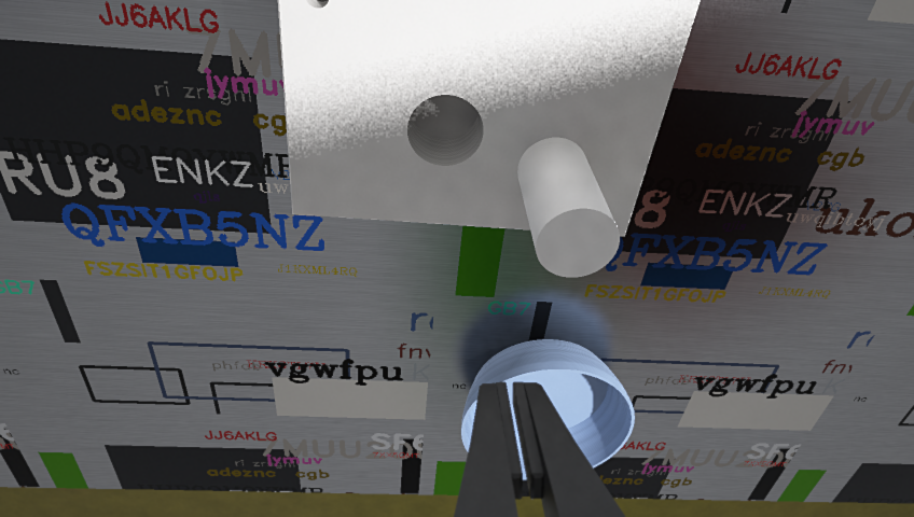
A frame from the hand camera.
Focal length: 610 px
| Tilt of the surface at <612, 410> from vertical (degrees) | 18 |
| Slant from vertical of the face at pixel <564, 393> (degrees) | 90 |
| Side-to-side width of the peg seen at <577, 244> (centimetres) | 2.1 |
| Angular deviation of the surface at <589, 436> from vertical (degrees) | 17 |
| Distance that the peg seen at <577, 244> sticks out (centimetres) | 4.0 |
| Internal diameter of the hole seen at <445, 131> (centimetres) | 2.2 |
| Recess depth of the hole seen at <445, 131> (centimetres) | 1.9 |
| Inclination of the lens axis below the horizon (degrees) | 54 |
